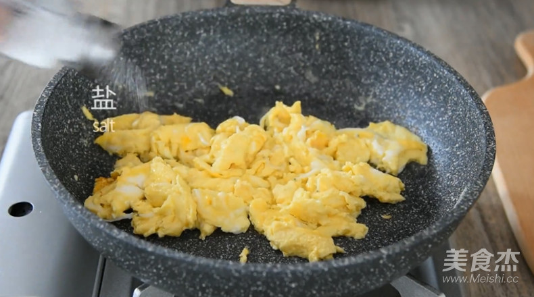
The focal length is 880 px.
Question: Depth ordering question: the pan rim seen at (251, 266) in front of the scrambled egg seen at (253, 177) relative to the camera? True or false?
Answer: true

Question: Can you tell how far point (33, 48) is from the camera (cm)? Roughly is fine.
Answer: 53 centimeters

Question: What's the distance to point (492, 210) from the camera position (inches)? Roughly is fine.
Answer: 25 inches

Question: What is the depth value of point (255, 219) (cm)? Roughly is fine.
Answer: 56 centimeters

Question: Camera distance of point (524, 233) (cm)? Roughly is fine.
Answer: 60 centimeters

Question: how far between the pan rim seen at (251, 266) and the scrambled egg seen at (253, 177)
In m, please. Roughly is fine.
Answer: 0.14 meters

